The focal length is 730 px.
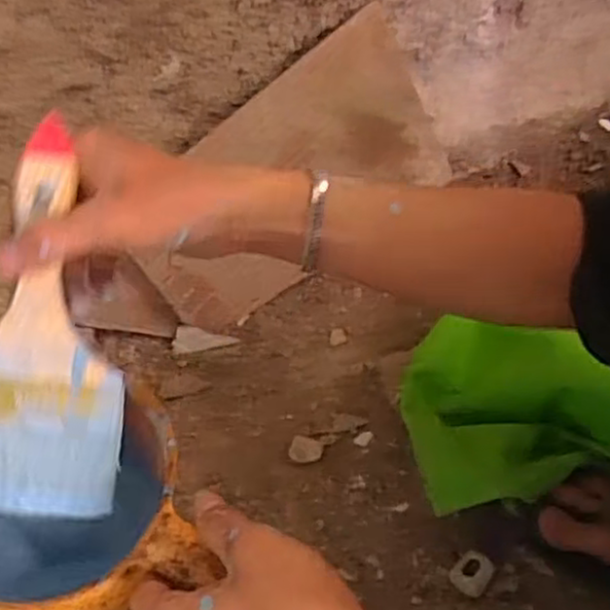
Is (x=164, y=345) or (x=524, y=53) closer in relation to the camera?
(x=164, y=345)

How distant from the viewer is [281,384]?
852 mm

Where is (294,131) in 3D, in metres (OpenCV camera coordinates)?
(-0.012, -0.198, 0.826)

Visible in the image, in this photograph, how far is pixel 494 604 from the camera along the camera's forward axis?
27.25 inches

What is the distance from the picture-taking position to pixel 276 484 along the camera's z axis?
2.525 ft

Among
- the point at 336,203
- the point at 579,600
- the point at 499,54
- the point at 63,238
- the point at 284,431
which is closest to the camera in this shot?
the point at 63,238

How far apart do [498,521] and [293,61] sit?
54.4 centimetres

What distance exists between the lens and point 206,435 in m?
0.799

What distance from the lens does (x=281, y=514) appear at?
0.752 m

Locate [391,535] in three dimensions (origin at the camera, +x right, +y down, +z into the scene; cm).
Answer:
(8.5, 22.7, 74.4)

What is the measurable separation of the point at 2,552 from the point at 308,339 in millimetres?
493

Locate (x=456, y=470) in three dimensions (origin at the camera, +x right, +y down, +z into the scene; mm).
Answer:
(136, 148, 677)

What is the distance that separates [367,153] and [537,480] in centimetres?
43.6

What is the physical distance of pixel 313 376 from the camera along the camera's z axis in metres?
0.863

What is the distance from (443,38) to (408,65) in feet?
0.204

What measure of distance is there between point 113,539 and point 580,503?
1.520 feet

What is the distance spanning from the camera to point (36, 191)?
363 mm

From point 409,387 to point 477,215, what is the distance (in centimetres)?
33.6

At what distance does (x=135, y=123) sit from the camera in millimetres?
780

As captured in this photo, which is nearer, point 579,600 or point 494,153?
point 579,600

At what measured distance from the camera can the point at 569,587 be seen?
713mm

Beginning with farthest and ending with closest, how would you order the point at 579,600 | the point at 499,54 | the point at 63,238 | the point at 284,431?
1. the point at 499,54
2. the point at 284,431
3. the point at 579,600
4. the point at 63,238

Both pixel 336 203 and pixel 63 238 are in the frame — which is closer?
pixel 63 238
